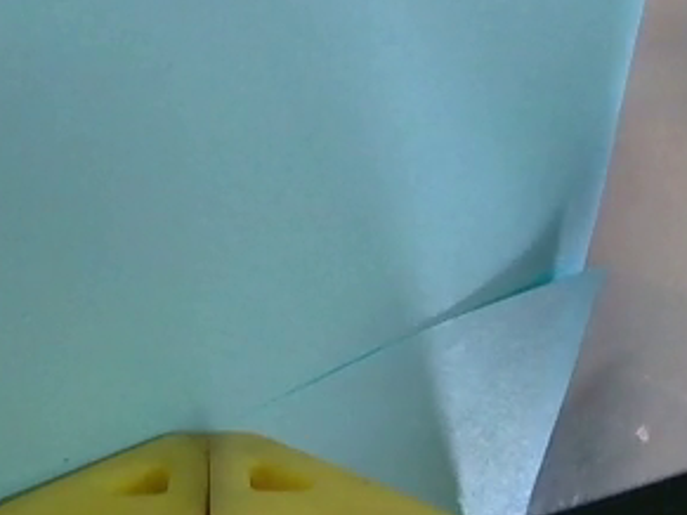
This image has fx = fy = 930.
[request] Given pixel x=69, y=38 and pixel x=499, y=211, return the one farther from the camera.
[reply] pixel x=499, y=211
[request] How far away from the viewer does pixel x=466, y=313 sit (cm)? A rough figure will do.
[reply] 13
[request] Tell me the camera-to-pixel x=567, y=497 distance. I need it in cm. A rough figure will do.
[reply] 19
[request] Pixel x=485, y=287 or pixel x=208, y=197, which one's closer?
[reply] pixel x=208, y=197
